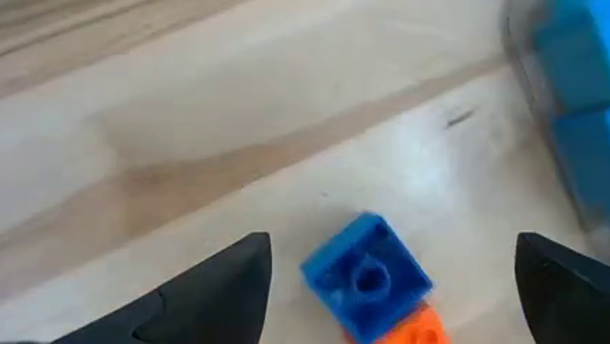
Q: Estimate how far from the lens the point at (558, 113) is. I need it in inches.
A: Its depth is about 6.9 in.
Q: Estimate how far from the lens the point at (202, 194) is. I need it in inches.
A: Its depth is about 6.4 in.
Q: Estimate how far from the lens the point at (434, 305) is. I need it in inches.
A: Its depth is about 7.0 in.
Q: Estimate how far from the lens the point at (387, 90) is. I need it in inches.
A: Its depth is about 6.9 in.
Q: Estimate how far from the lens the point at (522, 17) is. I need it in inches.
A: Its depth is about 7.2 in.
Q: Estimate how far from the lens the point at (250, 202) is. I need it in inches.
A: Its depth is about 6.5 in.
